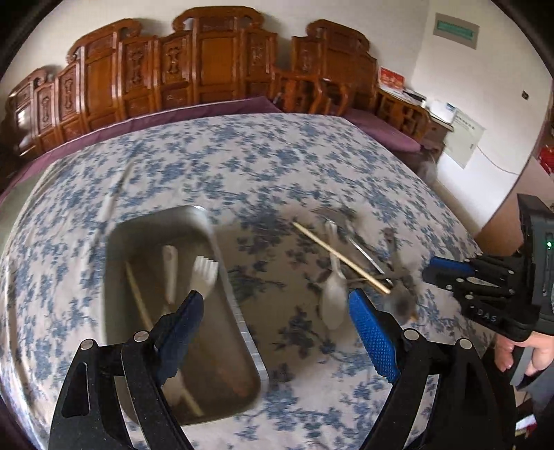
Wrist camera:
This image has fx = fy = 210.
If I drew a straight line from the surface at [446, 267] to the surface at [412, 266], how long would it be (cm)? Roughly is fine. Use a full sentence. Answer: Measured point to point, the surface at [446, 267] and the surface at [412, 266] are 10 centimetres apart.
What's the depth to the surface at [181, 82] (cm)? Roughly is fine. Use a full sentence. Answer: Looking through the camera, the surface at [181, 82] is about 85 centimetres away.
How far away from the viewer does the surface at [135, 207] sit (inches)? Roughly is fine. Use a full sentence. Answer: The distance from the camera to the surface at [135, 207] is 11 inches.
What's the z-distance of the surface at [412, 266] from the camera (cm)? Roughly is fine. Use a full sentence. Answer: The surface at [412, 266] has a depth from the camera of 27 centimetres.
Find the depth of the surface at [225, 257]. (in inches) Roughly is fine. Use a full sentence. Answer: The surface at [225, 257] is at a depth of 10 inches.
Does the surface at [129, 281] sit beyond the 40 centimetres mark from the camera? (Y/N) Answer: N.
